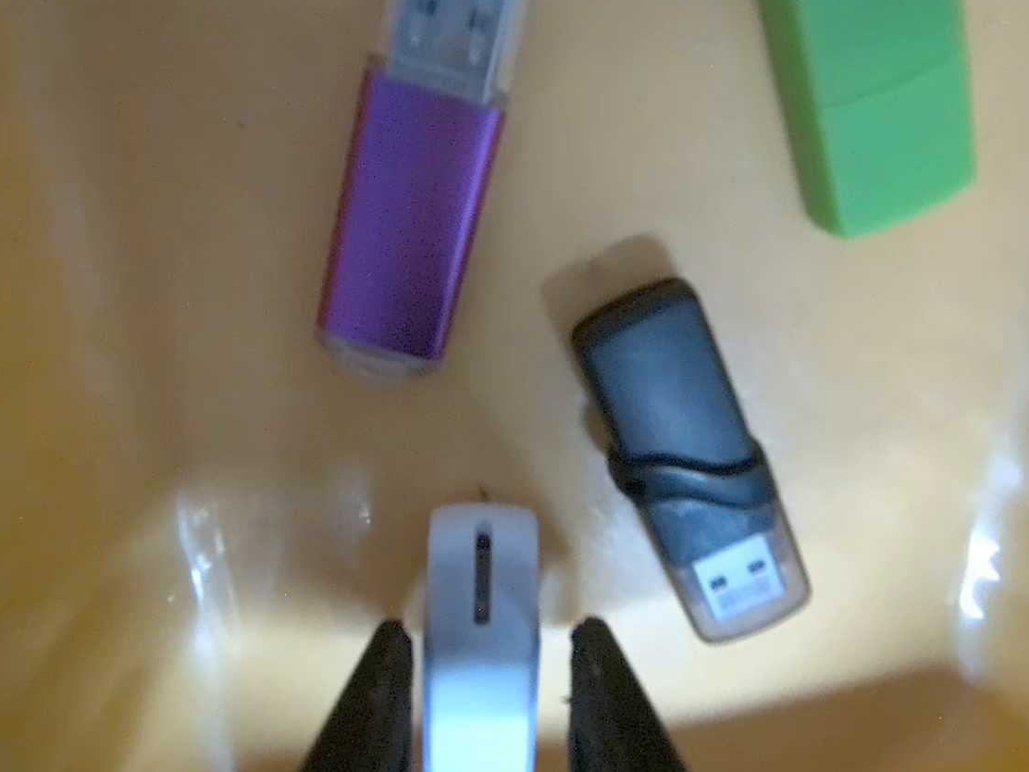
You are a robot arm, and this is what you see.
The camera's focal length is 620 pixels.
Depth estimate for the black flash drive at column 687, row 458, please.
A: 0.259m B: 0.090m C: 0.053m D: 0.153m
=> B
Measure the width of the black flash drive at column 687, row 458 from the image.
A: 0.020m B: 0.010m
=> A
